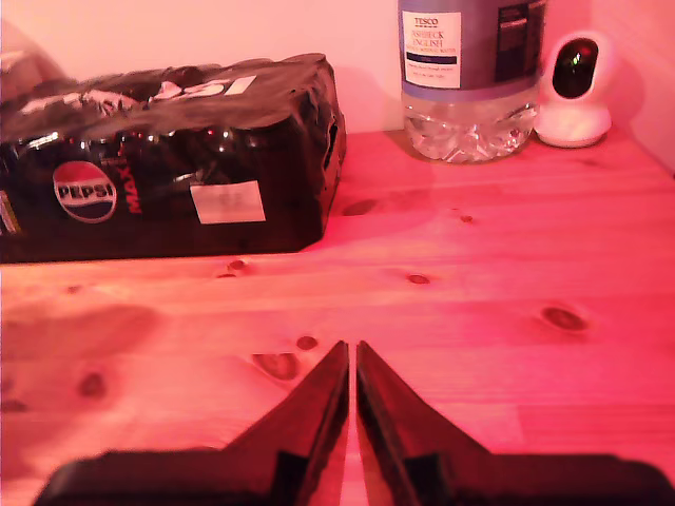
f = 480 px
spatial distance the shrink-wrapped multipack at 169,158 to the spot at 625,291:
36.9cm
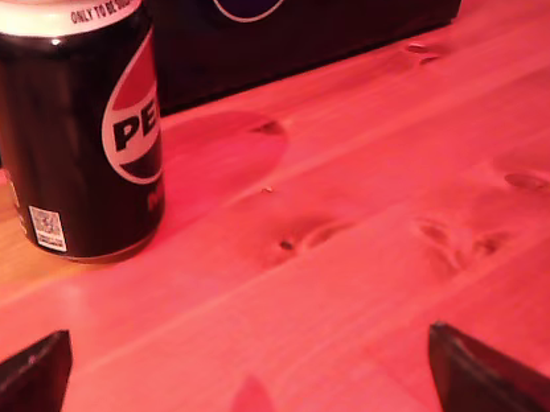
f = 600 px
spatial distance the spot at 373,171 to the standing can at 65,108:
16.9cm
